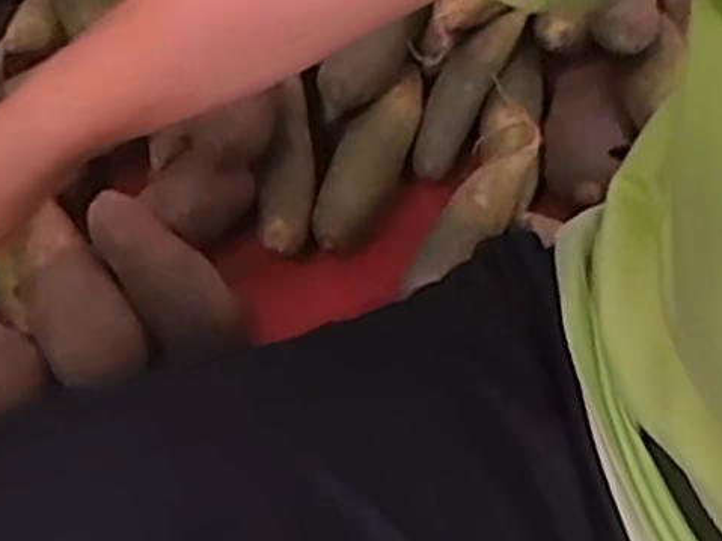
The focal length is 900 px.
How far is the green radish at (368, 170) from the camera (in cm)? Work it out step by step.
Edges: (410, 67), (343, 250)
Real size ≈ 16.9 cm
Size in pixels = √((410 - 343)² + (250 - 67)²) = 195 px
Depth = focal length · real size / size in pixels = 900 · 16.9 / 195 = 78.0 cm
